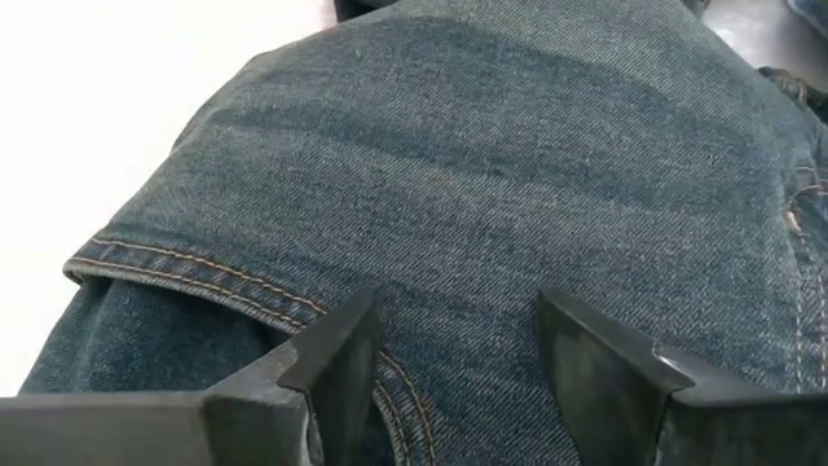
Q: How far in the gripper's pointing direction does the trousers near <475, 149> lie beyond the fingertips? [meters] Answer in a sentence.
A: The remaining forward travel before the fingers are even with the trousers near <475, 149> is 0.036 meters.
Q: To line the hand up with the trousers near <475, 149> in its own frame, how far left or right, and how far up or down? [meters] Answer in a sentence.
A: The in-plane displacement from the gripper axis to the trousers near <475, 149> amounts to 0.008 meters right and 0.036 meters up.
